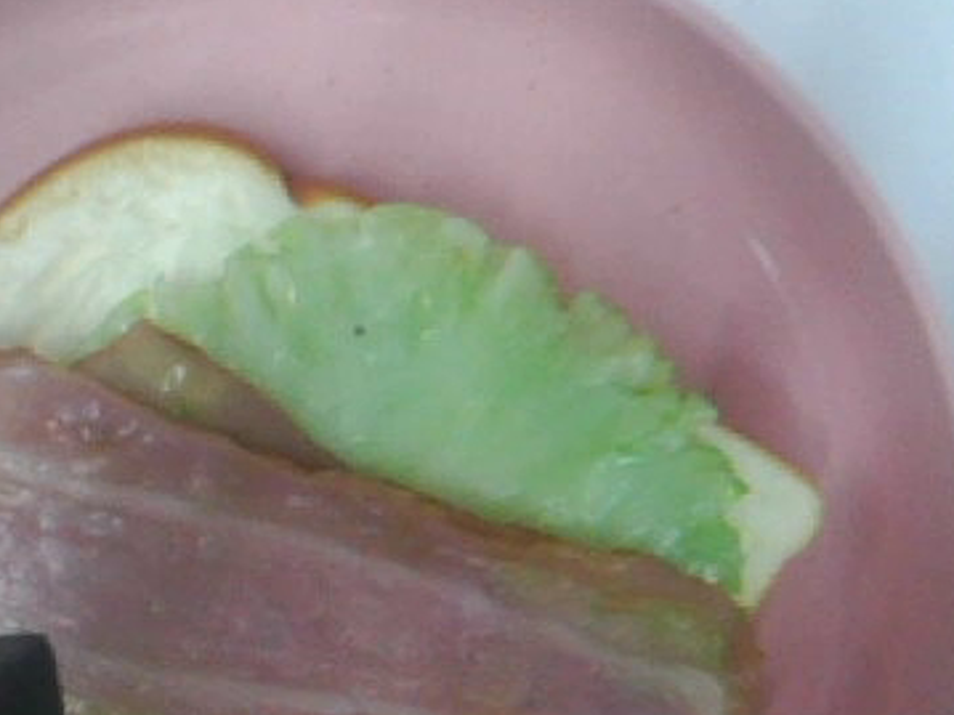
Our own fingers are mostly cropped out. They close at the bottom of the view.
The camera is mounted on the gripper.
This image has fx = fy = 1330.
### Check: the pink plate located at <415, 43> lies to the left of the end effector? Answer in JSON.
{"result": true}

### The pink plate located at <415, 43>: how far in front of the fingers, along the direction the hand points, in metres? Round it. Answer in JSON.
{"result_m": 0.12}

